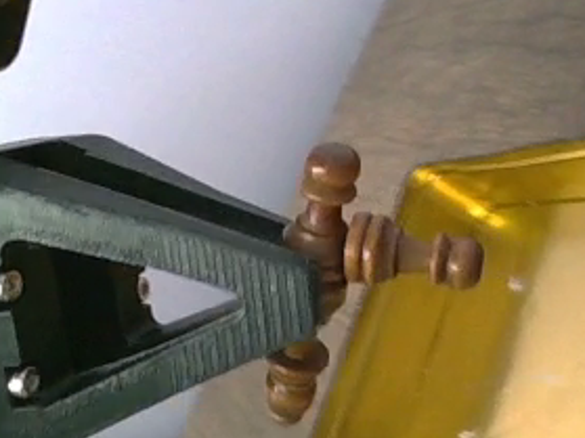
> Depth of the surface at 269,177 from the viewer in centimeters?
~74.7 centimeters
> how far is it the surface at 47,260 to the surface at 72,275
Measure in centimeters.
~2.0 centimeters
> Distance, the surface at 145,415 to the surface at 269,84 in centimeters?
~31.5 centimeters
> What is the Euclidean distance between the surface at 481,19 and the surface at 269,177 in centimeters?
~27.1 centimeters
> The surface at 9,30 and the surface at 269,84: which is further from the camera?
the surface at 269,84
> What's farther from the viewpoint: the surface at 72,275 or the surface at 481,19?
the surface at 481,19
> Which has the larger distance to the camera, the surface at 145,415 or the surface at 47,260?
the surface at 145,415
